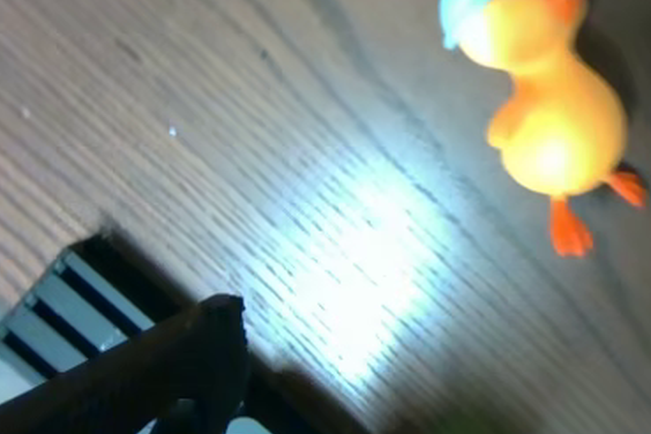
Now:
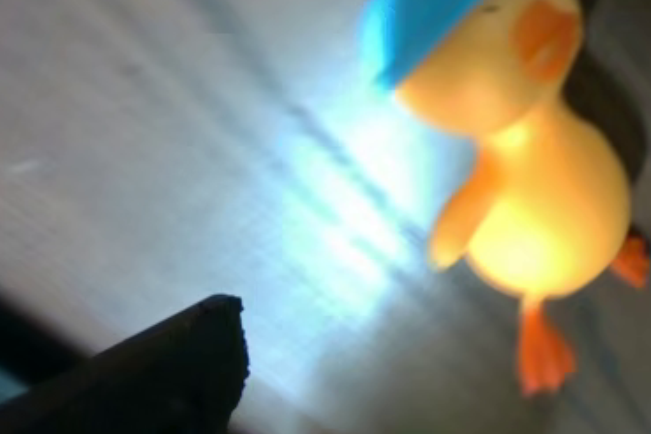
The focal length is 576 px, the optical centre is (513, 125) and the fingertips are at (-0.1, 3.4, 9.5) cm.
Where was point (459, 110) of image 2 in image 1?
[501, 45]
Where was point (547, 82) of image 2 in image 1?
[563, 22]
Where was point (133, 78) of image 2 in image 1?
[264, 60]
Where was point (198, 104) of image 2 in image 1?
[310, 80]
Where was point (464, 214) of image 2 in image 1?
[507, 124]
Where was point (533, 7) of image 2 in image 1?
out of view
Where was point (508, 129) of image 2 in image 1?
[536, 62]
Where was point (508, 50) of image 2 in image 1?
out of view
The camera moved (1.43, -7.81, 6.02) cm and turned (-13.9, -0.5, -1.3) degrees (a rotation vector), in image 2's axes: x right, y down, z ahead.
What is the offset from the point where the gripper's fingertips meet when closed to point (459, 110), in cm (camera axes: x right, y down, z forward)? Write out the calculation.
In image 1: (501, 45)
Lens distortion: small
Corrected for the turn = (501, 45) rotated by (13.9, 0.5, 1.3) degrees = (509, -106)
Parallax in y = -106 - 110 = -216 px
Pixels from centre = -106 - 125 = -231 px
Depth = (focal length * move down - pixels from centre * move ahead) / parallax = (576 * (-7.81) - (-231) * 6.02) / (-216) = (-4498.56 - (-1390.62)) / (-216) = -3107.94 / (-216) = 14.4 cm
Right of the camera = (x - centre x) * depth / focal length = (459 - 513) * 14.4 / 576 = -1.4 cm
Down from the camera = (y - centre y) * depth / focal length = (110 - 125) * 14.4 / 576 = -0.4 cm
From the fingertips = (right, down, depth) - fingertips = (-1.4, -0.4, 14.4) - (-0.1, 3.4, 9.5) = (-1.3, -3.8, 4.9) cm
Between the fingers? no
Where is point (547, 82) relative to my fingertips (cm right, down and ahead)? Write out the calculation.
In image 1: (563, 22)
Lens distortion: small
Corrected for the turn = (563, 22) rotated by (13.9, 0.5, 1.3) degrees = (576, -131)
Parallax in y = -131 - 82 = -213 px
Pixels from centre = -131 - 125 = -256 px
Depth = (focal length * move down - pixels from centre * move ahead) / parallax = (576 * (-7.81) - (-256) * 6.02) / (-213) = (-4498.56 - (-1541.12)) / (-213) = -2957.44 / (-213) = 13.9 cm
Right of the camera = (x - centre x) * depth / focal length = (547 - 513) * 13.9 / 576 = 0.8 cm
Down from the camera = (y - centre y) * depth / focal length = (82 - 125) * 13.9 / 576 = -1.0 cm
From the fingertips = (right, down, depth) - fingertips = (0.8, -1.0, 13.9) - (-0.1, 3.4, 9.5) = (0.9, -4.4, 4.4) cm
Between the fingers? no
